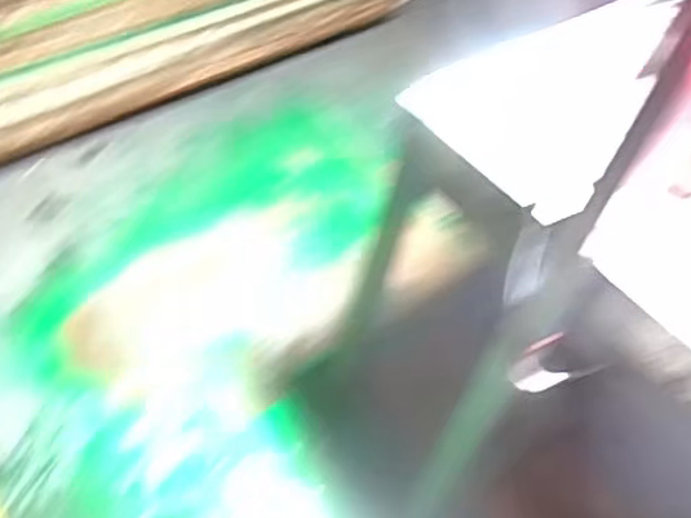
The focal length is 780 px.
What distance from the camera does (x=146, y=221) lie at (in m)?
1.648

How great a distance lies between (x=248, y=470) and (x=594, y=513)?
23.79 inches

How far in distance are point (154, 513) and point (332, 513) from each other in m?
0.287

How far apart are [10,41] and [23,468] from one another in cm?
75.7

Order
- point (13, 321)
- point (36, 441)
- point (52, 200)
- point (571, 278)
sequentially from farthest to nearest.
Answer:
point (52, 200), point (13, 321), point (36, 441), point (571, 278)

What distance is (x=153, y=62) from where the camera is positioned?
1.610 meters

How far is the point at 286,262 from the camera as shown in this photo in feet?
5.374

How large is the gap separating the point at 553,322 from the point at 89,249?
106.8 centimetres

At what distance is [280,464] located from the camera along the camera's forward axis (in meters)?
1.347

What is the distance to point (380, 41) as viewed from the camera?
1971 millimetres

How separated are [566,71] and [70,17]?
93.7 centimetres

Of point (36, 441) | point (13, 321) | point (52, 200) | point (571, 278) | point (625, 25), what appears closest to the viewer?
point (571, 278)

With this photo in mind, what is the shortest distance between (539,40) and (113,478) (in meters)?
0.929

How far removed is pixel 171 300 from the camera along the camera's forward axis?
5.059 feet

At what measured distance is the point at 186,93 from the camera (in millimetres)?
1785

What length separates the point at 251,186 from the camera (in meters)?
1.736

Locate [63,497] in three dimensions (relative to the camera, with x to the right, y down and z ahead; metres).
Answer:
(-0.453, 0.382, 1.230)

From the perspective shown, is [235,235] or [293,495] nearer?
[293,495]

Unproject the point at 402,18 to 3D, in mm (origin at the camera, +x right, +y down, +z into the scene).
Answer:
(141, -625, 2034)

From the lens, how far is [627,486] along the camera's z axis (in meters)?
1.403

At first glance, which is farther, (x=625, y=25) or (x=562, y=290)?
(x=625, y=25)

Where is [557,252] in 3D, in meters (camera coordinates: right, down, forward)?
(0.192, -0.007, 0.751)
